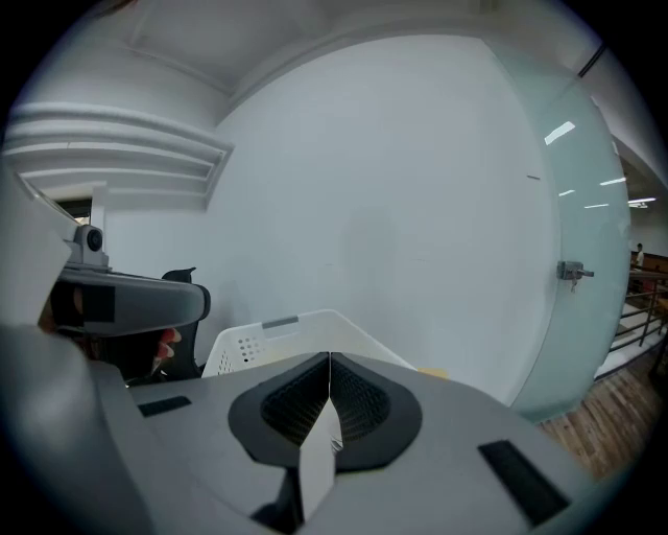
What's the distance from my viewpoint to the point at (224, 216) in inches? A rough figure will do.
44 in

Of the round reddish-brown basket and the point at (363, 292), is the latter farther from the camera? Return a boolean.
Not found

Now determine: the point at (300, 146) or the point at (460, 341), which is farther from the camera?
The point at (300, 146)

